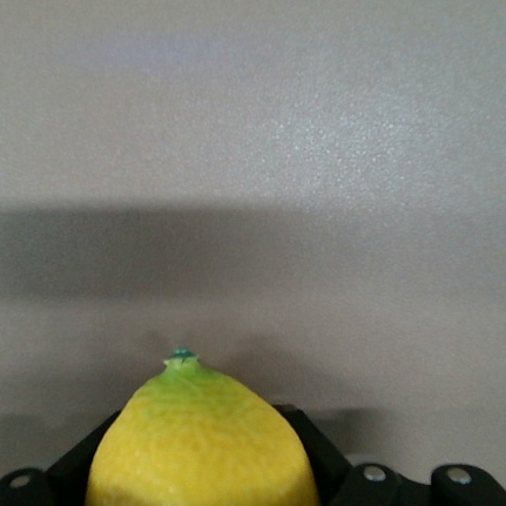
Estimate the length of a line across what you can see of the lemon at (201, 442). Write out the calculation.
Physical size ≈ 5.1 cm
Edges: (100, 442), (301, 442)
Size in pixels = 301 - 100 = 201 px
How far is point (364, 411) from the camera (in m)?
0.15
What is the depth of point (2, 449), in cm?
15.1
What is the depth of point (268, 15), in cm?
13.2
